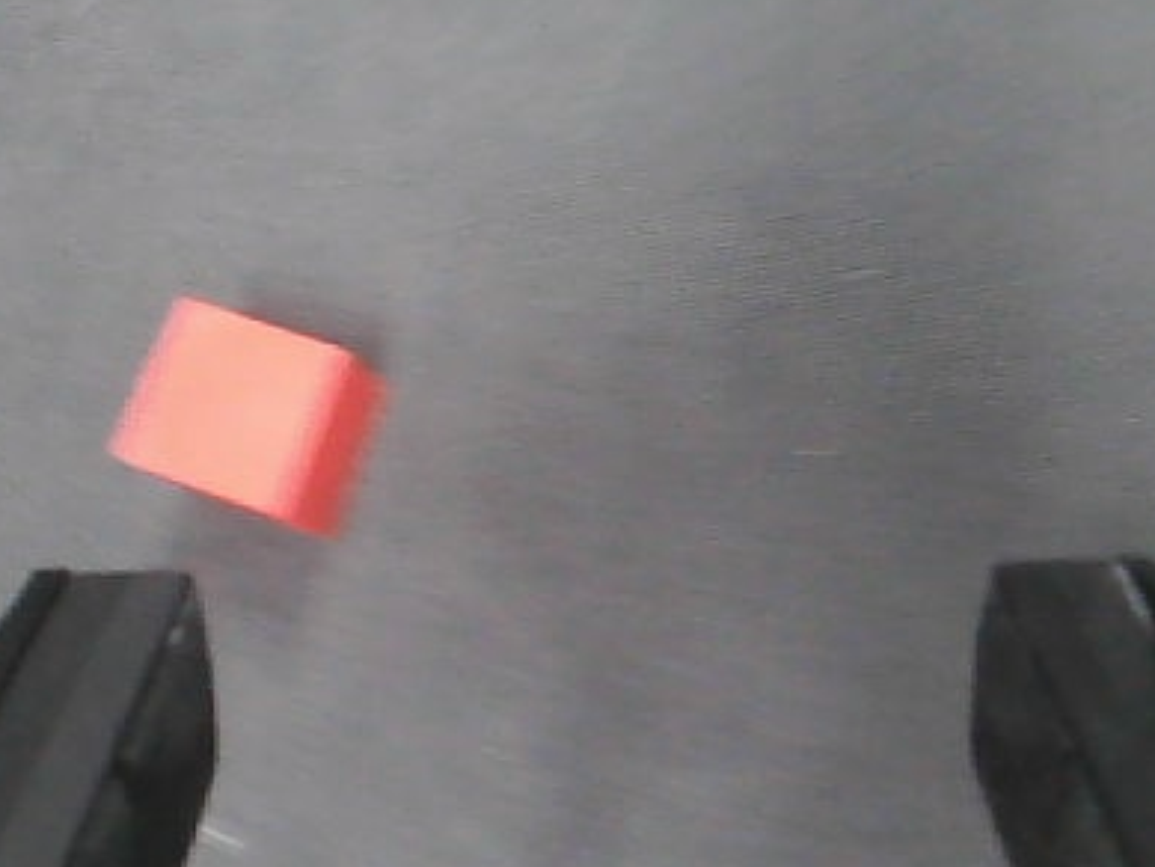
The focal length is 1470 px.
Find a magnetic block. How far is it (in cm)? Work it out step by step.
Location: (250, 411)
Edge pixels: (142, 373), (363, 453)
Size in pixels = √((363 − 142)² + (453 − 373)²) = 235 px
True size ≈ 4.8 cm
Distance from the camera = focal length × true size ÷ size in pixels = 1470 × 4.8 ÷ 235 = 30.0 cm
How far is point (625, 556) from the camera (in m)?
0.302
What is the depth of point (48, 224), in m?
0.340
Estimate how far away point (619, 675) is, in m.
0.295
